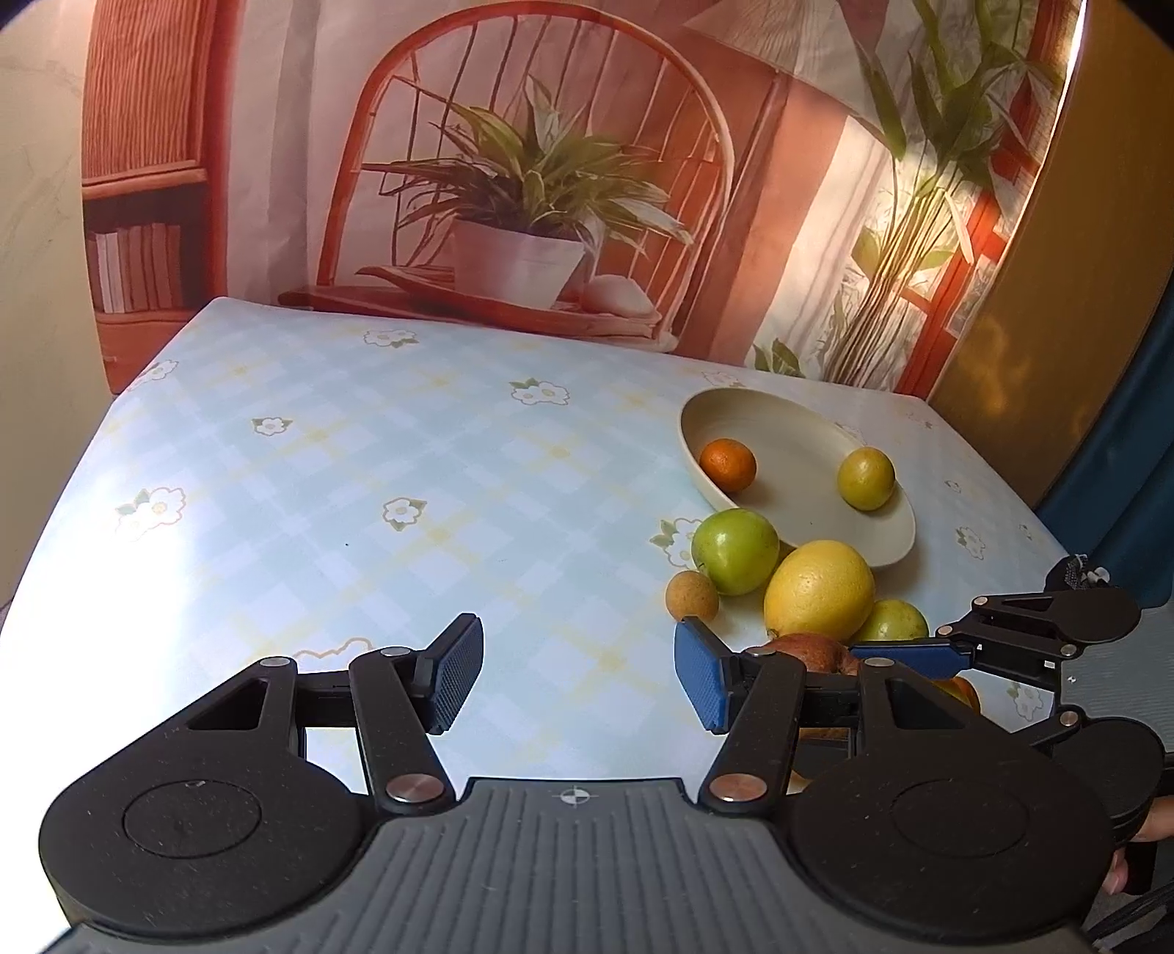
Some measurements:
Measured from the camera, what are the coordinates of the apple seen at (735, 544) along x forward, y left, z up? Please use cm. (26.7, -8.0, -2.4)
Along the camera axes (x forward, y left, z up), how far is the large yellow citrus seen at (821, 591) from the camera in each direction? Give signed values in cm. (24.6, -12.0, -4.6)
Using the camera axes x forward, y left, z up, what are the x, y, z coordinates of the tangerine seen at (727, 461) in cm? (33.9, -9.6, 2.2)
